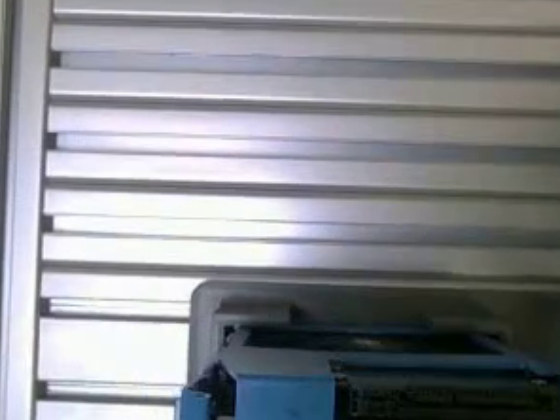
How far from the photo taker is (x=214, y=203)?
356mm

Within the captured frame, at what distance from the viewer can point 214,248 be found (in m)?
0.356

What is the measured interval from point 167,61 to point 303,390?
0.212 m

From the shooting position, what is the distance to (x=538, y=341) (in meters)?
0.344

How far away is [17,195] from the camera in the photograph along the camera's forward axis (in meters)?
0.359

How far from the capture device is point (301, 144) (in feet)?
1.164

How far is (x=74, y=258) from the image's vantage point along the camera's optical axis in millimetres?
358

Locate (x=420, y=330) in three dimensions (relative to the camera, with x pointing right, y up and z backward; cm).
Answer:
(6.1, -5.2, -32.4)

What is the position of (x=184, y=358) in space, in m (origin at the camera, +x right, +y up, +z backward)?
(-0.045, -0.070, -0.355)

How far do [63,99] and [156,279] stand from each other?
0.099 metres

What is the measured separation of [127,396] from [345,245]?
12.6 centimetres

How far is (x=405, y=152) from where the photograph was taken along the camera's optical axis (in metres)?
0.353

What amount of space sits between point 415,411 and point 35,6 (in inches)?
10.64

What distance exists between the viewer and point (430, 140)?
1.157 ft

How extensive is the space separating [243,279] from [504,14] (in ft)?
0.581

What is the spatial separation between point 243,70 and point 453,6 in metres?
0.105

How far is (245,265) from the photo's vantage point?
35.4 centimetres

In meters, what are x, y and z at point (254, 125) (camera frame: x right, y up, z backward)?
(-0.012, 0.040, -0.356)
